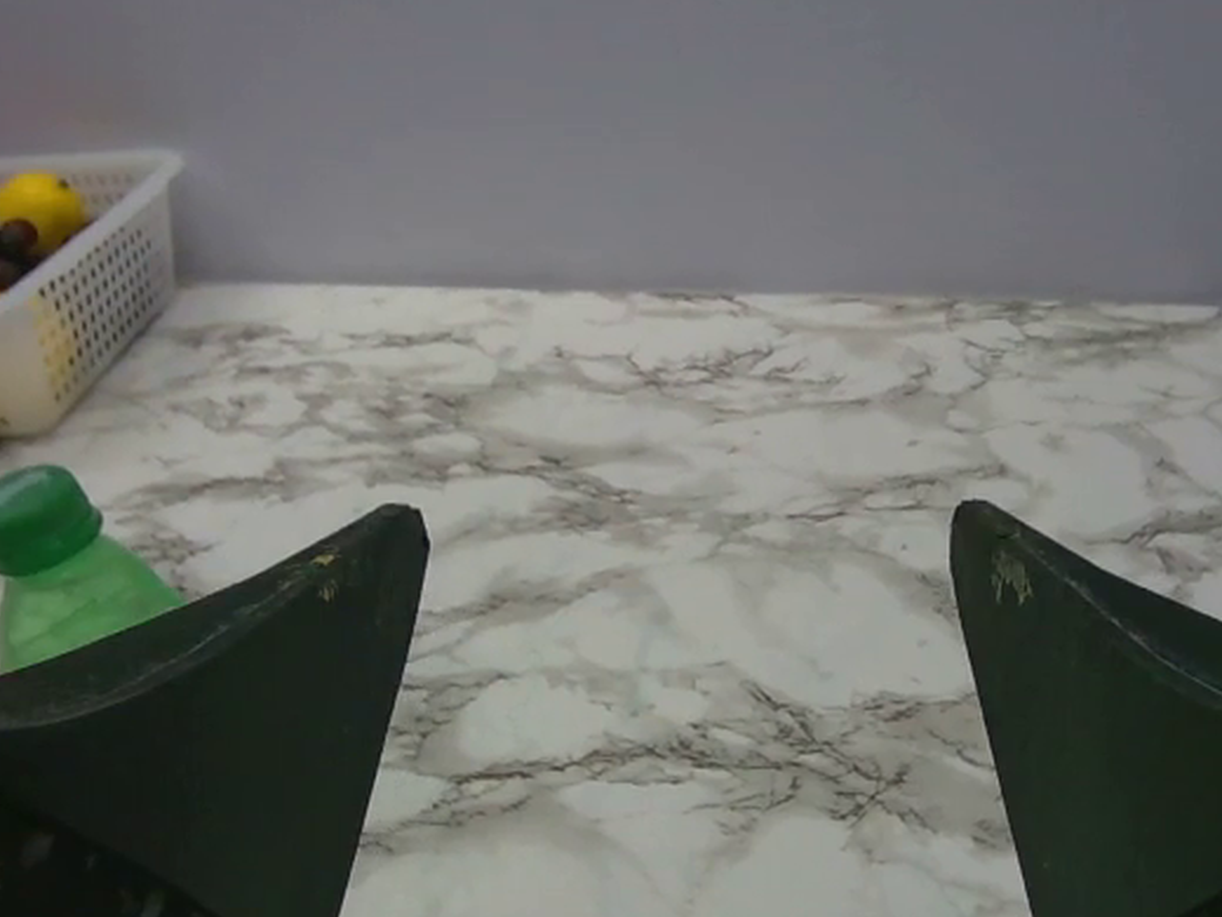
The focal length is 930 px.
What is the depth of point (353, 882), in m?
0.337
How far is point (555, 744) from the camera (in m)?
0.381
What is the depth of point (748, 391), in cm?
57.7
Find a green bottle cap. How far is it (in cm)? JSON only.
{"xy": [34, 518], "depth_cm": 27.3}
